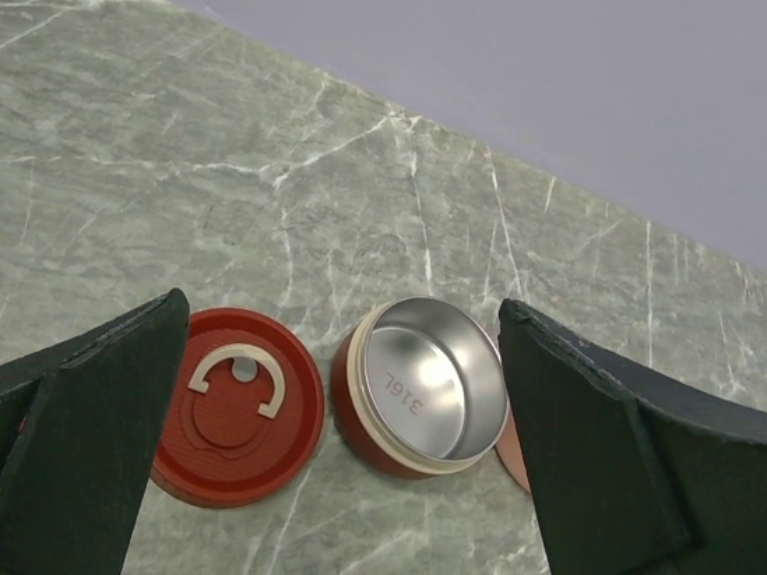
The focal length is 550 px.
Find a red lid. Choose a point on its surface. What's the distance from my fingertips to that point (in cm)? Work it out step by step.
Where the fingertips would meet: at (340, 308), depth ≈ 14.9 cm
Red lid: at (245, 417), depth ≈ 32.2 cm
Ahead = object depth - fingertip depth = 32.2 - 14.9 = 17.3 cm
Right of the fingertips ≈ -6.3 cm
Down from the fingertips ≈ 8.5 cm
Total distance = √(ahead² + right² + down²) = √(17.3² + (-6.3)² + 8.5²) = 20.3 cm
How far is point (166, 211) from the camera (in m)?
0.39
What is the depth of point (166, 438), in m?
0.30
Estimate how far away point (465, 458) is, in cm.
33.7
